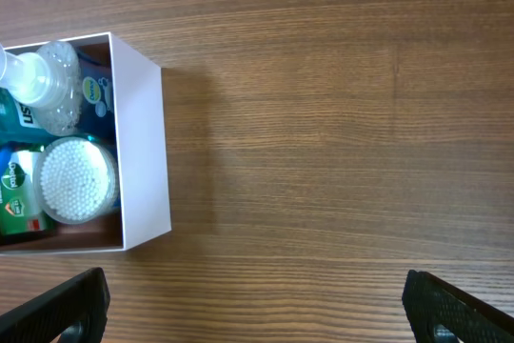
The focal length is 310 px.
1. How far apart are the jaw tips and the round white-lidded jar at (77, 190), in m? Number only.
0.257
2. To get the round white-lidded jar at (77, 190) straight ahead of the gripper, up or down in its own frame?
down
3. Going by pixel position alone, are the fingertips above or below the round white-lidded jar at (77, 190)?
below
